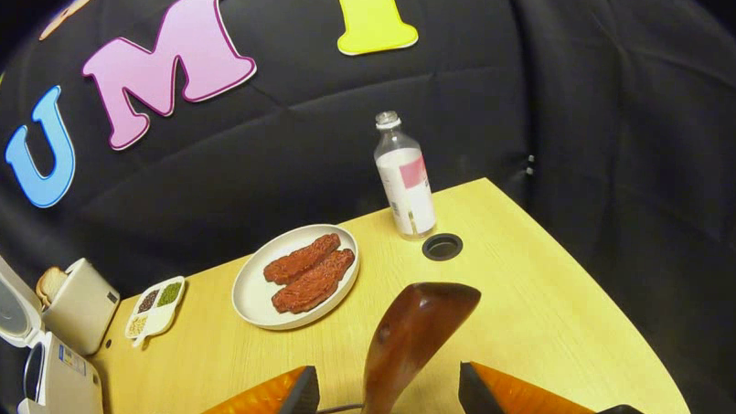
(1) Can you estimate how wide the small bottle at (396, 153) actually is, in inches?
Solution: 2.3 in, roughly.
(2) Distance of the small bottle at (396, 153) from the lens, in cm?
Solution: 34.8 cm or so.
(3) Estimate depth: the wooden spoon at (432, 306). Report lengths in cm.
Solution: That's 9.4 cm.
